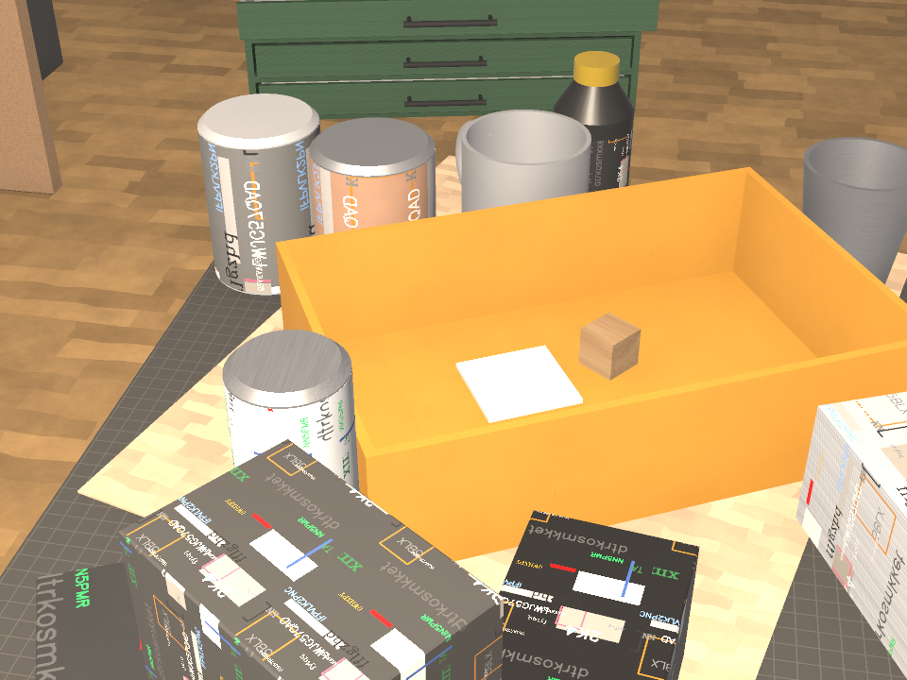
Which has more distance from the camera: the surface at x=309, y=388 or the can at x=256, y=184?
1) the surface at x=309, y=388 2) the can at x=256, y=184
2
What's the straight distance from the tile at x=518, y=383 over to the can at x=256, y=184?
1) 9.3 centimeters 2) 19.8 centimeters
2
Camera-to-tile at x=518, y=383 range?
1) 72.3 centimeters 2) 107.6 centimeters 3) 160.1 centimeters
1
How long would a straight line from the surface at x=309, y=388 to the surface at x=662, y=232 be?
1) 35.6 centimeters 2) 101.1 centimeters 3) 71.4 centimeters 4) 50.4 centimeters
1
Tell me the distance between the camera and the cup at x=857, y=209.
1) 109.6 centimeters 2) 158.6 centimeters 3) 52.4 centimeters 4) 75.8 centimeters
4
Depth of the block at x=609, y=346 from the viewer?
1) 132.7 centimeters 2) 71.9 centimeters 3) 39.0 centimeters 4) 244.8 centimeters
2
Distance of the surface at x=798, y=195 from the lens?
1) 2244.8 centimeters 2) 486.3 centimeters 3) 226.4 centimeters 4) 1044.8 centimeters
3
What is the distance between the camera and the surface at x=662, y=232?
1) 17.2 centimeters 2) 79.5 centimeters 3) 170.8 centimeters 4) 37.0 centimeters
2
